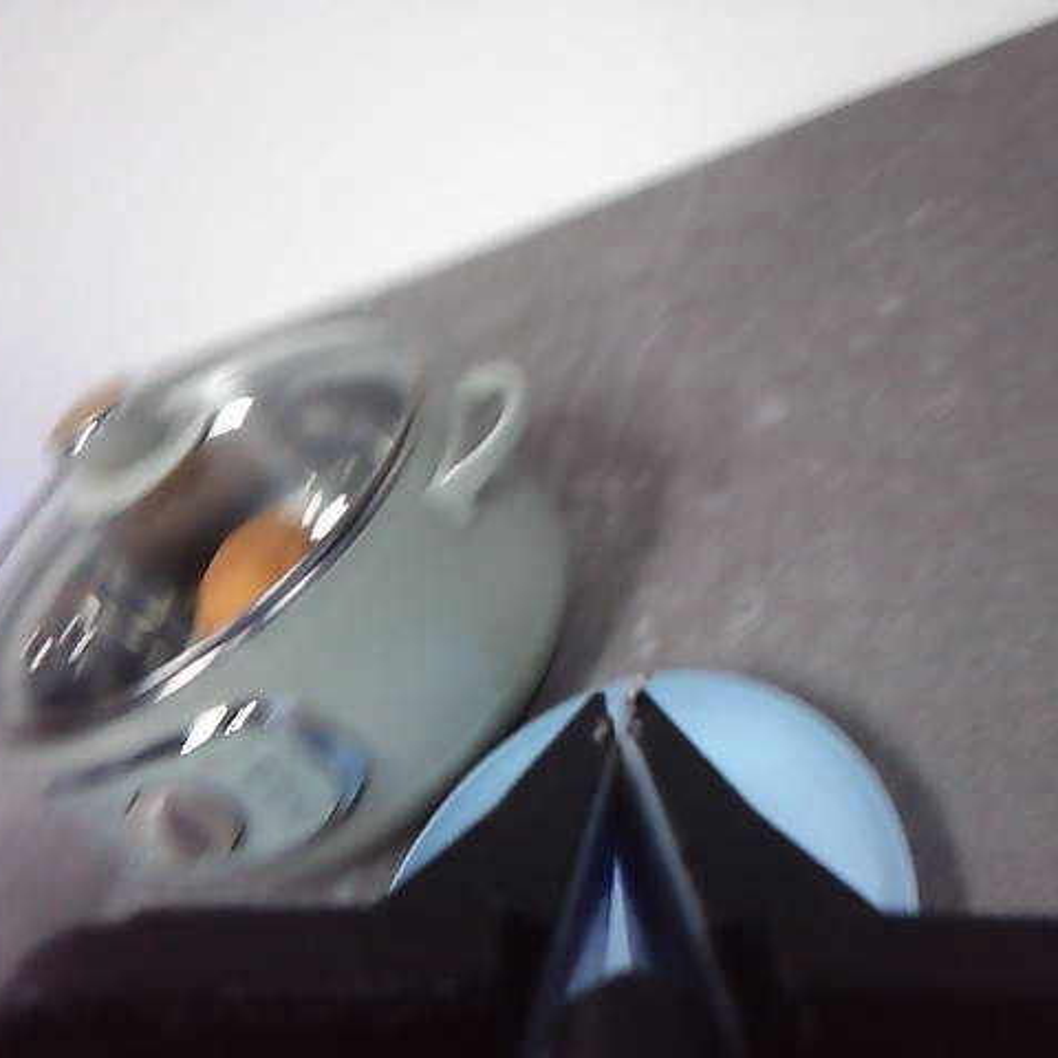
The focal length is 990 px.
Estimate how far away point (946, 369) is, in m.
0.467
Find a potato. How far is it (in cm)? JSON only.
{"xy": [252, 565], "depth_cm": 43.7}
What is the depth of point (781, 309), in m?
0.572
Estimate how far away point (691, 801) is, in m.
0.098
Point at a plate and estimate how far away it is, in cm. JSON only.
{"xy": [812, 772], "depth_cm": 34.4}
